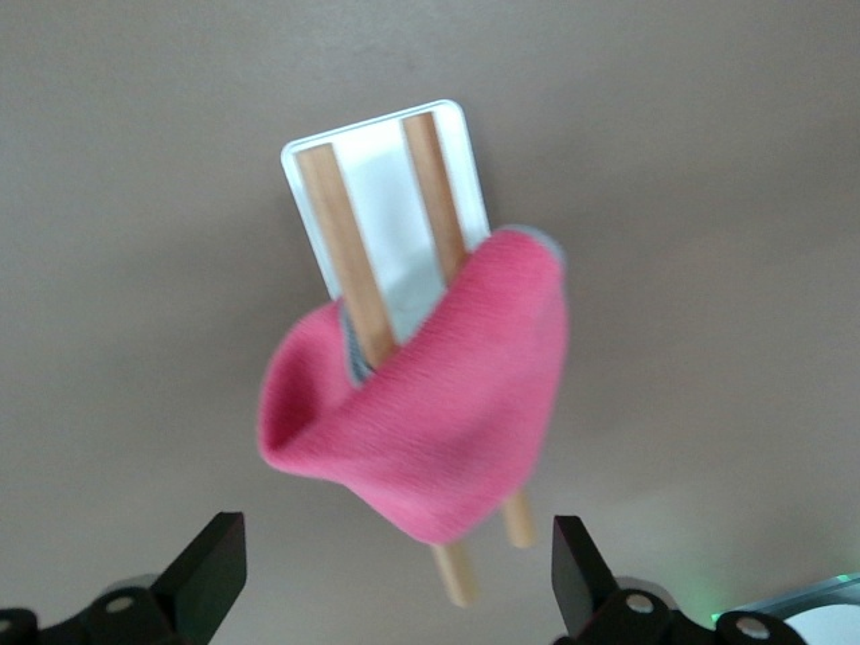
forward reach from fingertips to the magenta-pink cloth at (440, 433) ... 5.4 centimeters
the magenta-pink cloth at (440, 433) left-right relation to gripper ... Right
